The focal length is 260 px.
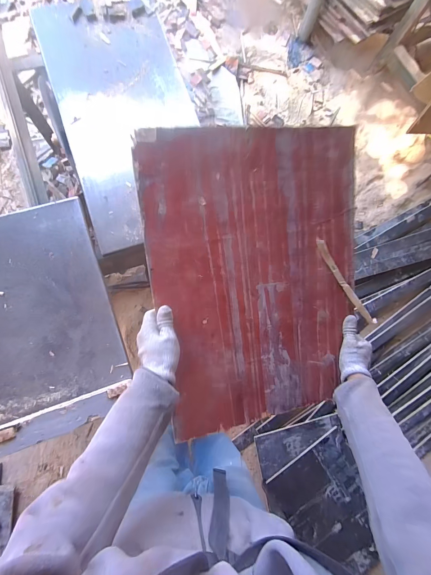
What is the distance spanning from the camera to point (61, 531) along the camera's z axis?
0.28 m

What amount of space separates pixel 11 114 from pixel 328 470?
199.0 centimetres

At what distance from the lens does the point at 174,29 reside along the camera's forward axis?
164.4 centimetres

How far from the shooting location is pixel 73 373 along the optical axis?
654 millimetres

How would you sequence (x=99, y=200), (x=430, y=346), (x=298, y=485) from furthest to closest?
(x=430, y=346), (x=298, y=485), (x=99, y=200)

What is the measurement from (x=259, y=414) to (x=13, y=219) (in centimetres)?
79.5

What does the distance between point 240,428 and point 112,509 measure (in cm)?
121.5

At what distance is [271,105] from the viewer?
5.634 ft

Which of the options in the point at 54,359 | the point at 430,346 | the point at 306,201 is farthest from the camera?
the point at 430,346

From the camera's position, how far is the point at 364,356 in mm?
598

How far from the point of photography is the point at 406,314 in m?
1.63

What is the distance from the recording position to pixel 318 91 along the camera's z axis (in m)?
1.75

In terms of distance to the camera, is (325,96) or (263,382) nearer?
(263,382)

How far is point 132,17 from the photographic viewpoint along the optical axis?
0.83 meters

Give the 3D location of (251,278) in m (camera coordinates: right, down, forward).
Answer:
(0.073, -0.018, 0.537)

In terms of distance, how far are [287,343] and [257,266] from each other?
0.630 ft

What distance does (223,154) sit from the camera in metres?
0.48

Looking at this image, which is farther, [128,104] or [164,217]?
[128,104]

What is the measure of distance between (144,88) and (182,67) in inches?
42.52

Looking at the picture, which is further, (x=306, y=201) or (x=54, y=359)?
(x=54, y=359)

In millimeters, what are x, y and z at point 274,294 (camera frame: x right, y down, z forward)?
(126, 15, 558)

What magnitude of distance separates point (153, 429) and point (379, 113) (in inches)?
87.17

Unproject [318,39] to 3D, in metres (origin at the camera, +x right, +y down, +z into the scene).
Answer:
(0.671, -1.619, 1.711)
